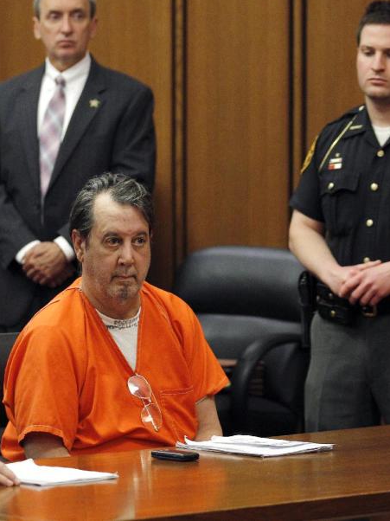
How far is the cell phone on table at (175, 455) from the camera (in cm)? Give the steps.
Endpoints: (150, 453), (199, 457)
Actual span ≈ 9.8 cm
Apparent span = √((199 − 150)² + (457 − 453)²) = 49 px
Focal length ≈ 2590 px
Depth = focal length × actual span ÷ apparent span = 2590 × 9.8 ÷ 49 = 518.0 cm
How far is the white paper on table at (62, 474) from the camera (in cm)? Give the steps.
Endpoints: (8, 463), (110, 480)
Actual span ≈ 18.9 cm
Apparent span = √((110 − 8)² + (480 − 463)²) = 103 px
Depth = focal length × actual span ÷ apparent span = 2590 × 18.9 ÷ 103 = 475.3 cm
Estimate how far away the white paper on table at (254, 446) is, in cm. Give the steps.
Endpoints: (184, 439), (327, 451)
Actual span ≈ 30.5 cm
Apparent span = √((327 − 184)² + (451 − 439)²) = 144 px
Depth = focal length × actual span ÷ apparent span = 2590 × 30.5 ÷ 144 = 548.6 cm
